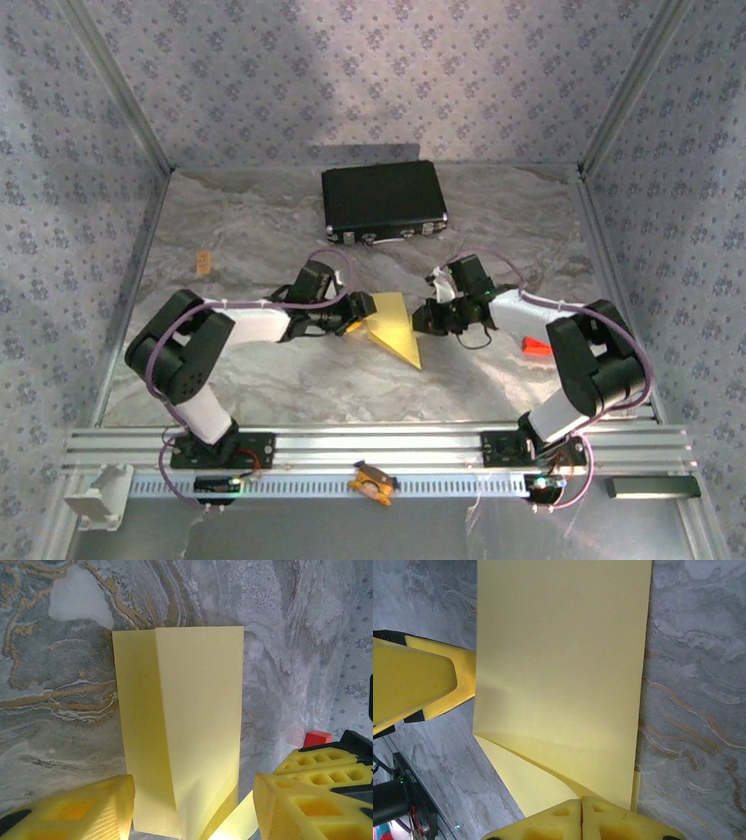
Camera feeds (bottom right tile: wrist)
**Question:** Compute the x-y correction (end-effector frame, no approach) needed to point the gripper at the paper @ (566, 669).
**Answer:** left by 0.3 inches, up by 1.5 inches

